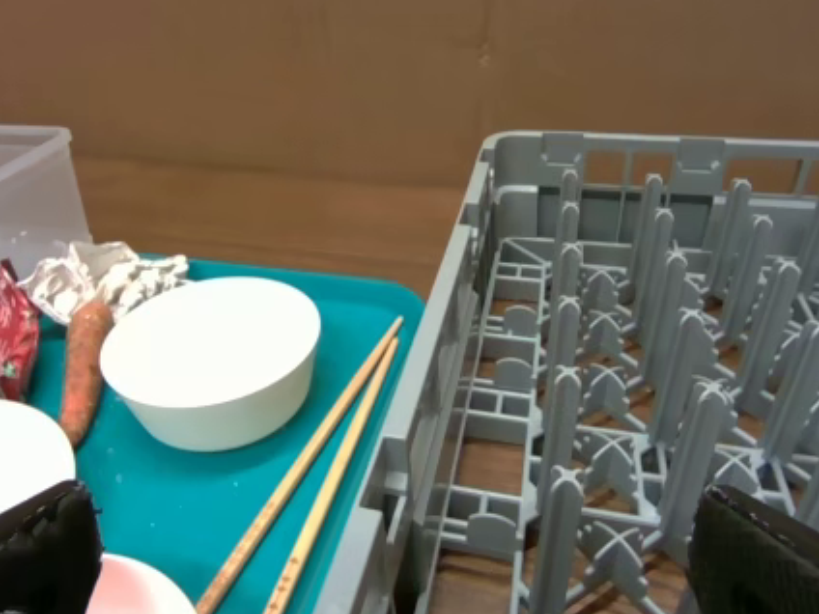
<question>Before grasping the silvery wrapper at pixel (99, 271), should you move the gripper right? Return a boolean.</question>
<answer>False</answer>
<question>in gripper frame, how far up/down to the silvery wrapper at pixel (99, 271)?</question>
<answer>Down: 0.103 m</answer>
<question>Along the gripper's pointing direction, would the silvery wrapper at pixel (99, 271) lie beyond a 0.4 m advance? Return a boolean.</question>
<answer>False</answer>
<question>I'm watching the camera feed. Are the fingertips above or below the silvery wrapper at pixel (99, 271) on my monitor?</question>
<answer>Below</answer>
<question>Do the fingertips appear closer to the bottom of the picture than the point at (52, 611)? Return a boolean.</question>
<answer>False</answer>
